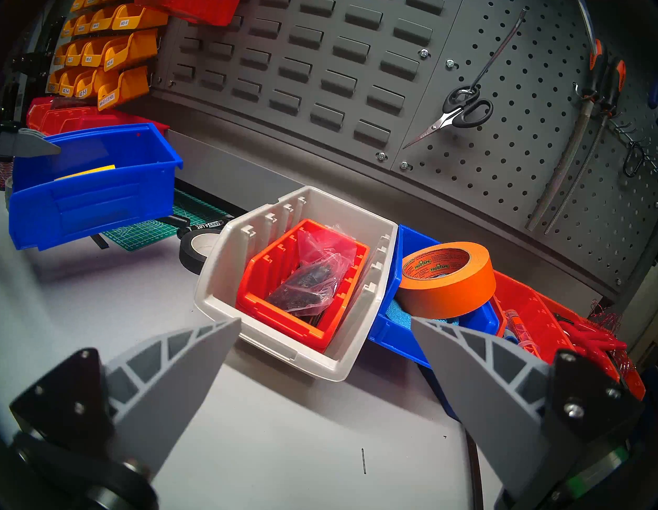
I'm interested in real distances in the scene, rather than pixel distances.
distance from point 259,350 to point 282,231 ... 0.146m.
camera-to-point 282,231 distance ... 0.312m.
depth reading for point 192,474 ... 0.163m.
